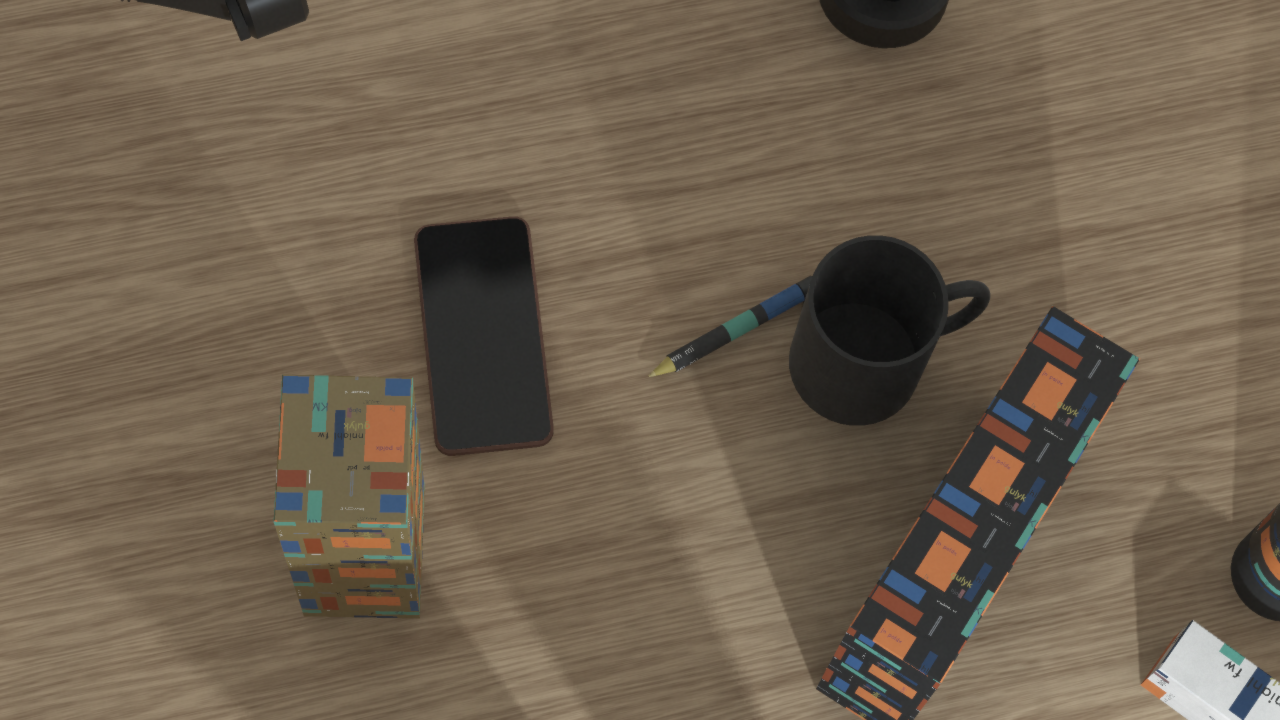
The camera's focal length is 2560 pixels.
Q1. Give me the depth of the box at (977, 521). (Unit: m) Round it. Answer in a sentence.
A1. It's 1.4 m away.

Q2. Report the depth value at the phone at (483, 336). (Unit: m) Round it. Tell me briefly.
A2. About 1.6 m from the camera.

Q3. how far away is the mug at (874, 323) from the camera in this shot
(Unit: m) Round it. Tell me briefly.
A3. Approximately 1.6 m.

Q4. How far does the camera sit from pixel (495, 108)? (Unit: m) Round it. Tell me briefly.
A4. Roughly 1.6 m from the viewpoint.

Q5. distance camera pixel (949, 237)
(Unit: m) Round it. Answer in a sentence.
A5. I'd say 1.6 m.

